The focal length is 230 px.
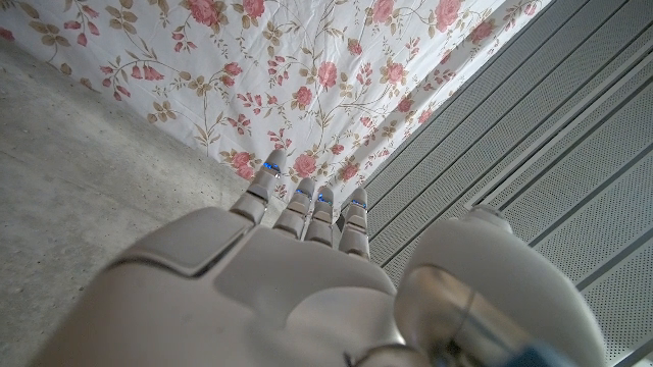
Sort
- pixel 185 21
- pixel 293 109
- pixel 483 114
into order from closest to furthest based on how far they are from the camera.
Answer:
1. pixel 185 21
2. pixel 293 109
3. pixel 483 114

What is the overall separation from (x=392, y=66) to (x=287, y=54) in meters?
0.320

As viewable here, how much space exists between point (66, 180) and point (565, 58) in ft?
7.457

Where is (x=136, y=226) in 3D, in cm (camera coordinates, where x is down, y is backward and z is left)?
(6.6, -45.3, 39.0)

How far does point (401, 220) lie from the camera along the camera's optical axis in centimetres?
154.0

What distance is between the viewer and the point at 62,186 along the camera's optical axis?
39.7 centimetres

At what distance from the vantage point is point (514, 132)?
1363 mm

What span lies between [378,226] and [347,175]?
34.38 inches

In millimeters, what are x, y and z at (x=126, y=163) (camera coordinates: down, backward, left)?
(-61, -543, 491)

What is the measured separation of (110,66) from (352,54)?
0.572 m

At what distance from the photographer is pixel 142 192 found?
524mm

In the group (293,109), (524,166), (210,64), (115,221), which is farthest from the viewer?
(524,166)

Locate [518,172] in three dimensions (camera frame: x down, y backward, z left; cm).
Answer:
(-9.4, -124.5, -103.3)

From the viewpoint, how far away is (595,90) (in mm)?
1203

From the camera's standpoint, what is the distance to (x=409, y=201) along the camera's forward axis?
157.8 centimetres

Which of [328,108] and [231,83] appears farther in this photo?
[328,108]

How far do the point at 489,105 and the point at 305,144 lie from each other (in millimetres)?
1478

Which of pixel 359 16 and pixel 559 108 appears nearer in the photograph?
pixel 359 16

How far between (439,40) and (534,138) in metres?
1.015

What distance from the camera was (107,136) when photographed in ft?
1.829

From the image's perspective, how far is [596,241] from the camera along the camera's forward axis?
948mm

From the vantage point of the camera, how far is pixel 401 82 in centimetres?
73.2

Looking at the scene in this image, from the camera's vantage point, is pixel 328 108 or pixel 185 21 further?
pixel 328 108
